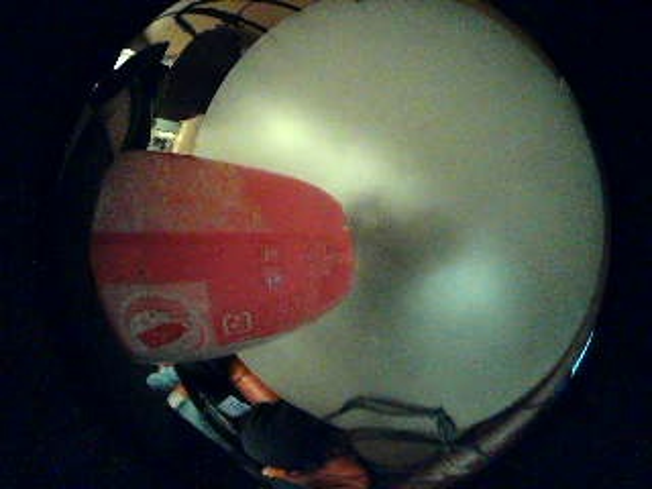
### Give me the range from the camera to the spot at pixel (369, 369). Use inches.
About 4.3 inches

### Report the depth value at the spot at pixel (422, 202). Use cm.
About 9.3 centimetres

